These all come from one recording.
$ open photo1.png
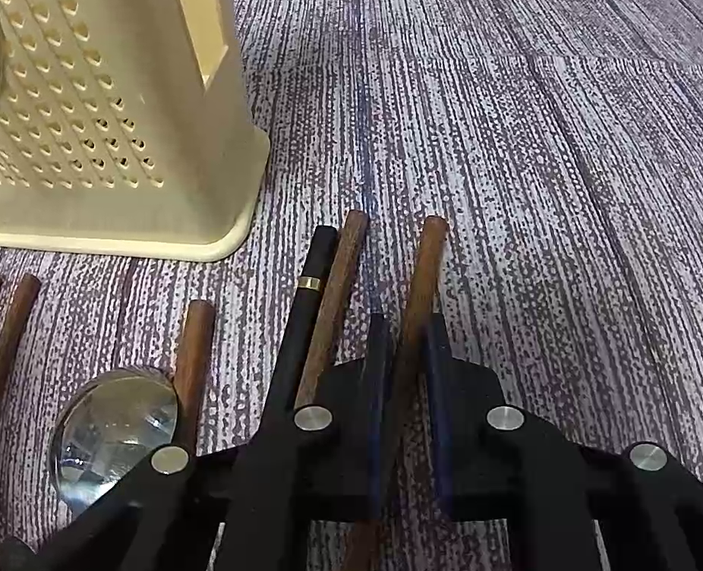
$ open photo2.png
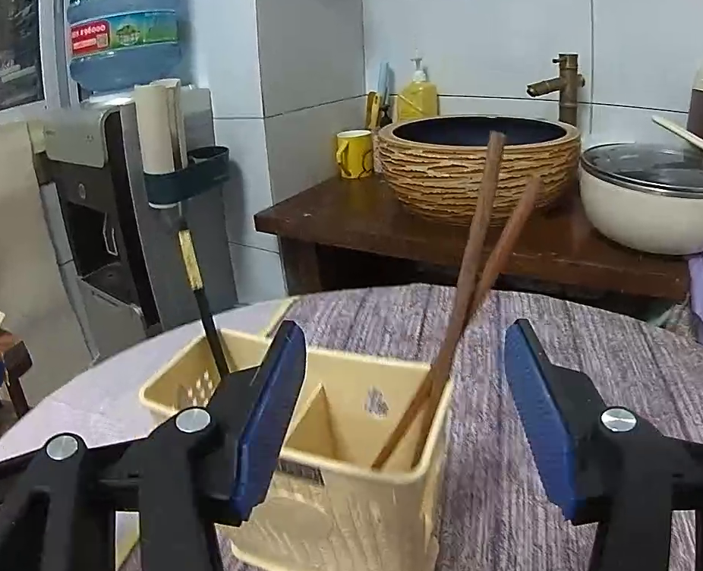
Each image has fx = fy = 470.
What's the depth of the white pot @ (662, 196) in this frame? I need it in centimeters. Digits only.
52.1
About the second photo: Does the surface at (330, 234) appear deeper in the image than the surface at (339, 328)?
Yes
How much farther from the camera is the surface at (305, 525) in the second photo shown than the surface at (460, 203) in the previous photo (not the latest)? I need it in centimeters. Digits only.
5.7
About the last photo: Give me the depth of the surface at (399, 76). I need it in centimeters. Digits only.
110.8
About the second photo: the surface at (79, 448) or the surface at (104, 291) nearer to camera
surface at (79, 448)
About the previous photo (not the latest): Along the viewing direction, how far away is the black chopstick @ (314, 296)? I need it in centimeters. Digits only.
13.8
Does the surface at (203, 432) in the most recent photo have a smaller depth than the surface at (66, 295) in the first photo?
Yes
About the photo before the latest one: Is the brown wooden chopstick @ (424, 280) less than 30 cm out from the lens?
Yes
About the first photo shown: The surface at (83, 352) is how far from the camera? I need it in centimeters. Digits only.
13.8
